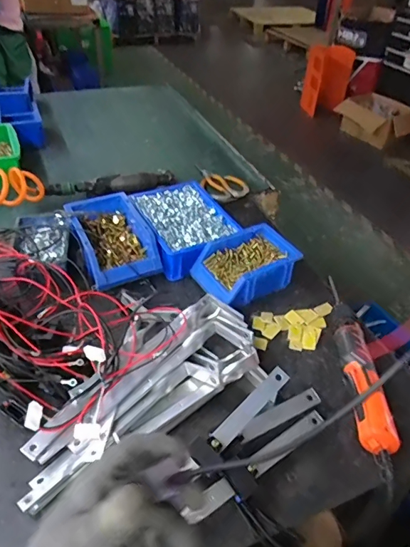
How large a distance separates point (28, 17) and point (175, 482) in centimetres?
261.1

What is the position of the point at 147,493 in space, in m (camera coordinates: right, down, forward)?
(-0.035, 0.134, 0.267)

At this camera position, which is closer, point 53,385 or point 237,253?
point 53,385

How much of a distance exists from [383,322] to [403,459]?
1006mm

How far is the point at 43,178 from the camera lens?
3.240 ft

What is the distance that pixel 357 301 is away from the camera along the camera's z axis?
6.381 ft

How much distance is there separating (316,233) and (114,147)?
4.498 ft

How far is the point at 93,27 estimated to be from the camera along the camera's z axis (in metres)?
2.39

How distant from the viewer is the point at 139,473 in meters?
0.27

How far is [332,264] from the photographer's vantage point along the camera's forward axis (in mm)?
2133

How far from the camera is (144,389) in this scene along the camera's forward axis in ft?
1.82

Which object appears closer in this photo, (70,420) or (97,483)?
(97,483)

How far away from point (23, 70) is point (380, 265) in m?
1.73

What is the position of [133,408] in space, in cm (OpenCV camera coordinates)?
(-8.8, 16.6, 53.8)

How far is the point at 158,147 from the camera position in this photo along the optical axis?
1.13 meters

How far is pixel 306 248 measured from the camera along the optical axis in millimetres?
2224

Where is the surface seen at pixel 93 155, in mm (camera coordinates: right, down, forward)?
(-279, -296, 1096)

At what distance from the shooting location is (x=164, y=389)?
0.56 metres

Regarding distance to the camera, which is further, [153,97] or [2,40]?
[2,40]

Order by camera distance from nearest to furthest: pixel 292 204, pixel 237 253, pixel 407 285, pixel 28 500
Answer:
1. pixel 28 500
2. pixel 237 253
3. pixel 407 285
4. pixel 292 204

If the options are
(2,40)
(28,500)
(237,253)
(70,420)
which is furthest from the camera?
(2,40)

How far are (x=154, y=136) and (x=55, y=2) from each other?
5.292ft

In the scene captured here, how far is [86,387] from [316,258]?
1791 millimetres
